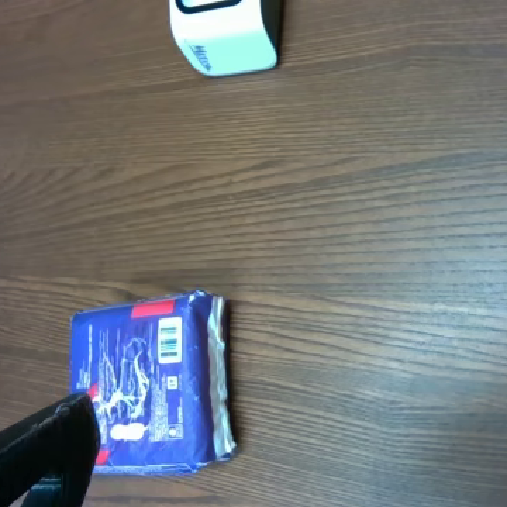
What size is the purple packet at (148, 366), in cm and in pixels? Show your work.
True size: about 12.5 cm
Edges: (144, 301), (156, 474)
Size in pixels = sqrt((156 - 144)^2 + (474 - 301)^2) = 173 px
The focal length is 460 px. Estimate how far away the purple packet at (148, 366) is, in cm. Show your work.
Distance from the camera = focal length * true size / size in pixels = 460 * 12.5 / 173 = 33.2 cm
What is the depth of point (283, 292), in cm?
38.2
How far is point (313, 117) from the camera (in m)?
0.41
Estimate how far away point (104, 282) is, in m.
0.44
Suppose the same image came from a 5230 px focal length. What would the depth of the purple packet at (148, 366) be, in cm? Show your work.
Distance from the camera = focal length * true size / size in pixels = 5230 * 12.5 / 173 = 377.9 cm
